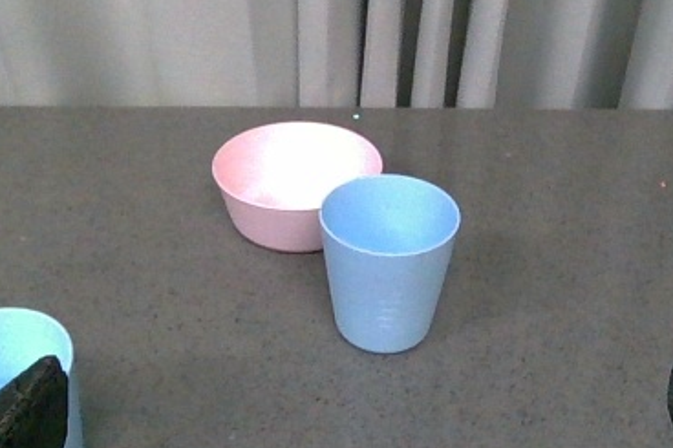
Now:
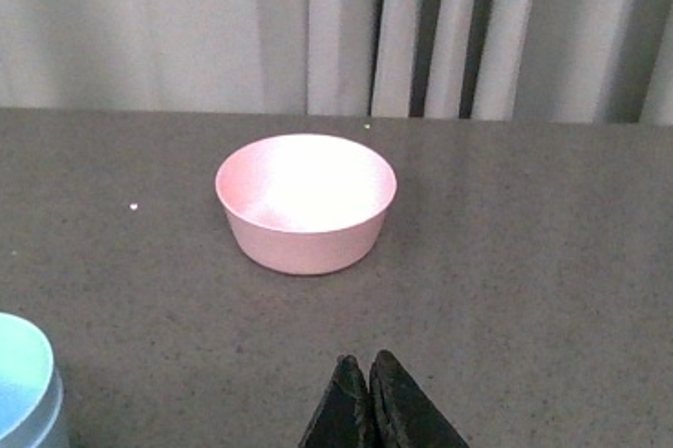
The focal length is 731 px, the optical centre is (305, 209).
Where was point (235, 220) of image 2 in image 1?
[231, 202]
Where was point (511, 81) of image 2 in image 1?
[492, 71]
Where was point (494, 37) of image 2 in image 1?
[475, 29]
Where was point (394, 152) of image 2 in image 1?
[382, 139]
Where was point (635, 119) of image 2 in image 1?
[613, 104]
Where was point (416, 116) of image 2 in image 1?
[402, 105]
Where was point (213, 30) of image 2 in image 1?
[207, 27]
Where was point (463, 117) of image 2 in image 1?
[448, 106]
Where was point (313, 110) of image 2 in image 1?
[304, 102]
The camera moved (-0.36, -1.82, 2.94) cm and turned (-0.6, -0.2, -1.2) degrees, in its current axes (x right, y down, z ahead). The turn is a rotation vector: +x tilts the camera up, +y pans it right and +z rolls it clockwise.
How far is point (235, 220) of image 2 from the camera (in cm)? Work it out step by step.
Same point in image 1: (231, 202)
Lens distortion: small
With the camera's turn undone = (231, 202) rotated by (0.6, 0.2, 1.2) degrees = (234, 193)
Parallax in y = 193 - 220 = -27 px
Pixels from centre = 193 - 209 = -16 px
Depth = (focal length * move down - pixels from centre * move ahead) / parallax = (731 * (-1.82) - (-16) * 2.94) / (-27) = (-1330.42 - (-47.04)) / (-27) = -1283.38 / (-27) = 47.5 cm
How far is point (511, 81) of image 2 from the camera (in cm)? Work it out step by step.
Same point in image 1: (492, 71)
Lens distortion: small
With the camera's turn undone = (492, 71) rotated by (0.6, 0.2, 1.2) degrees = (498, 67)
Parallax in y = 67 - 81 = -14 px
Pixels from centre = 67 - 209 = -142 px
Depth = (focal length * move down - pixels from centre * move ahead) / parallax = (731 * (-1.82) - (-142) * 2.94) / (-14) = (-1330.42 - (-417.48)) / (-14) = -912.94 / (-14) = 65.2 cm
